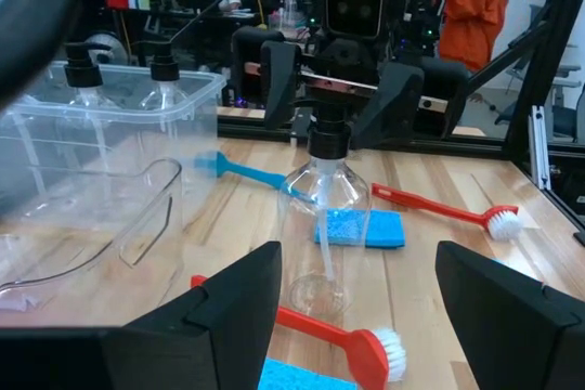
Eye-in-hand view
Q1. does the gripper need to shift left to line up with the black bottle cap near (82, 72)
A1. yes

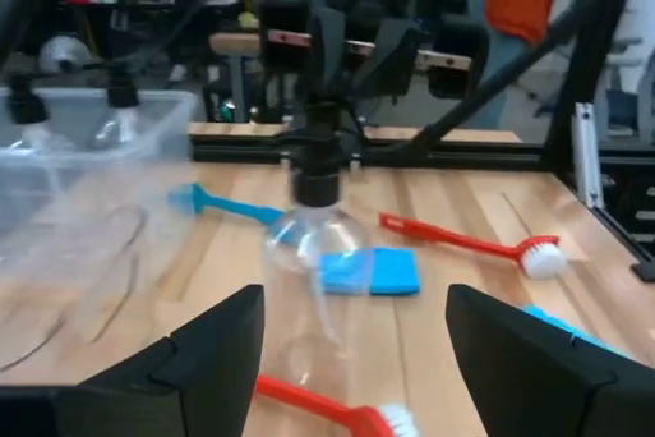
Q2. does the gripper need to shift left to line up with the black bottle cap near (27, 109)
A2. yes

